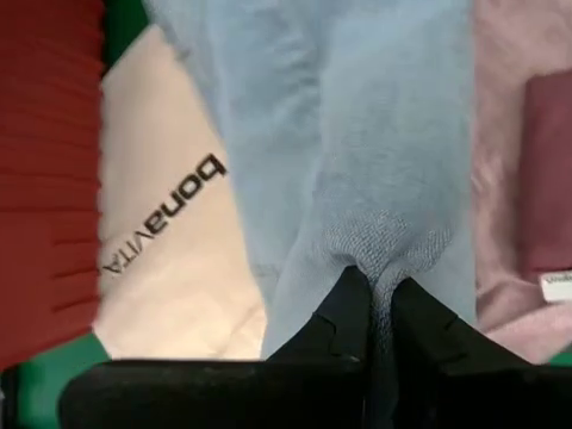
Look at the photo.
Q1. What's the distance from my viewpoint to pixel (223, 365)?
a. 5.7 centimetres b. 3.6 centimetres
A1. b. 3.6 centimetres

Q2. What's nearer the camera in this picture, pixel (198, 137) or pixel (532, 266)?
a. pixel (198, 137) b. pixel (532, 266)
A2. b. pixel (532, 266)

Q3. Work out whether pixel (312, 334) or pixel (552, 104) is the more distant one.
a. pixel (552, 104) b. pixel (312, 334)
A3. a. pixel (552, 104)

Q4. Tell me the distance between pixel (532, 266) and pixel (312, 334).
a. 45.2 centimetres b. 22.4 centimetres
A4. b. 22.4 centimetres

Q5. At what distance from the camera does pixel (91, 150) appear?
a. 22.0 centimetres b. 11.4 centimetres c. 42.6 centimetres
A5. c. 42.6 centimetres

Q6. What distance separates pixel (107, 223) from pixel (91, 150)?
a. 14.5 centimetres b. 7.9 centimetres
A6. b. 7.9 centimetres

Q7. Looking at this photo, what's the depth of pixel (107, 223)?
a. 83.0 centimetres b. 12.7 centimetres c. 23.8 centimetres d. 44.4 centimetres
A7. d. 44.4 centimetres

